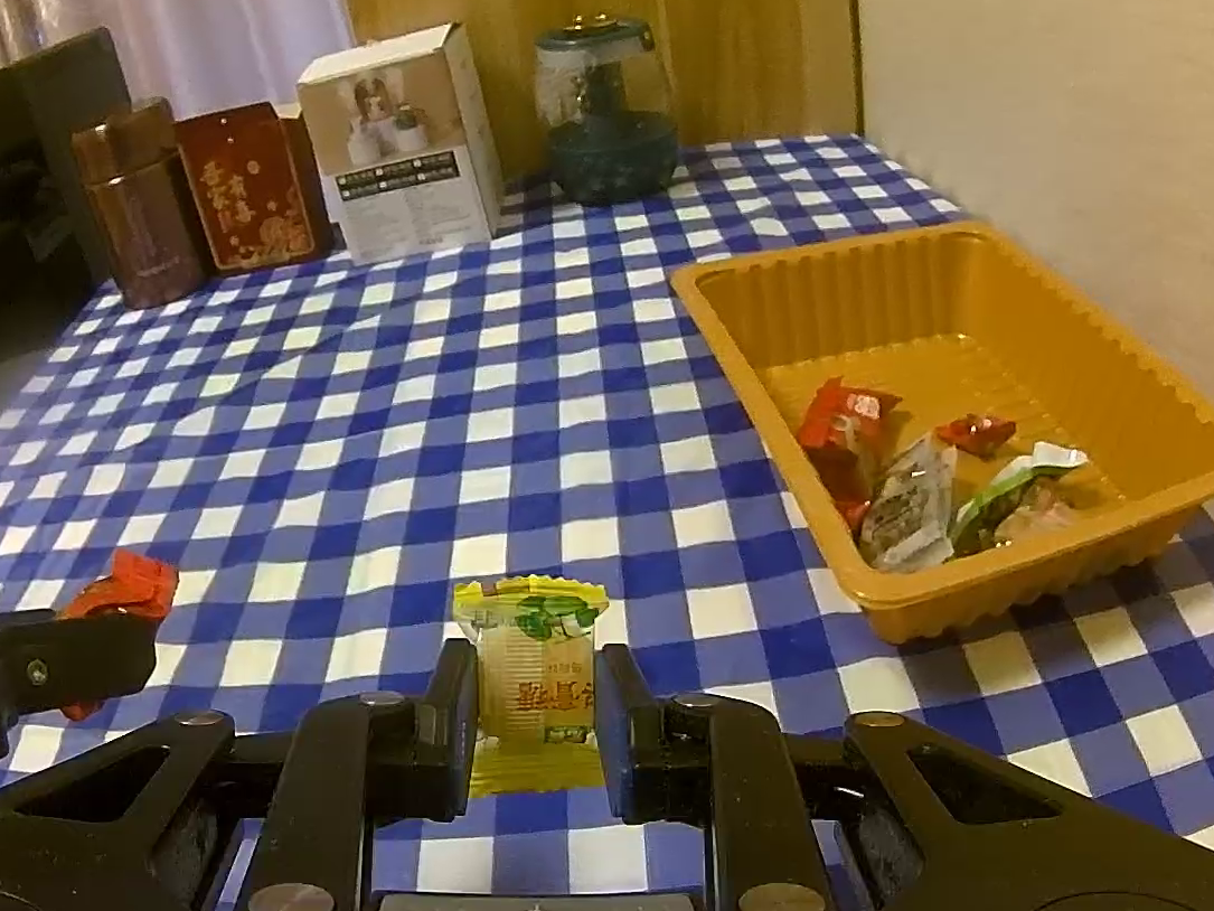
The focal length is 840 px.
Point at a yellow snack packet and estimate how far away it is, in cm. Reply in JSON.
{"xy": [527, 625], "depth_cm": 14.5}
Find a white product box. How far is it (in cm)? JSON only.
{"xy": [397, 114], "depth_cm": 65.7}
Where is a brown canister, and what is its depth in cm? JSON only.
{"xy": [130, 165], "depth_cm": 69.7}
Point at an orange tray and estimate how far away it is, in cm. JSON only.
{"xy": [943, 316], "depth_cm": 47.8}
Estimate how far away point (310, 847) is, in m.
0.064
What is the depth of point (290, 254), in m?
0.771
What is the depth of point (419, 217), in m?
0.716
